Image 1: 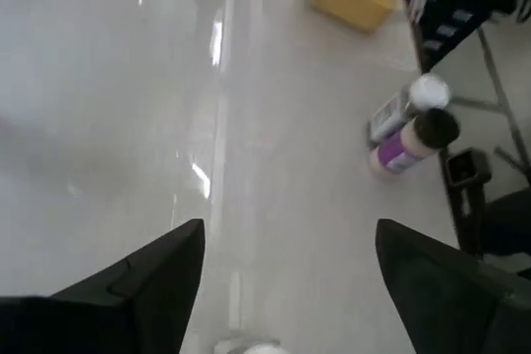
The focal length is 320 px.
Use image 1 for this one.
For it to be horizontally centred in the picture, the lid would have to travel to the left.
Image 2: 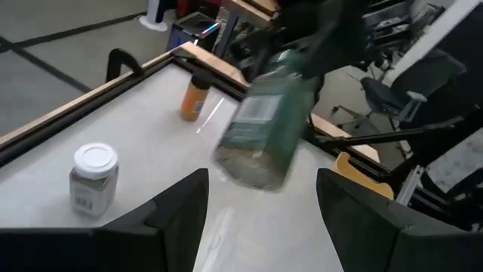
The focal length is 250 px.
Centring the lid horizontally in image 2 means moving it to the right.
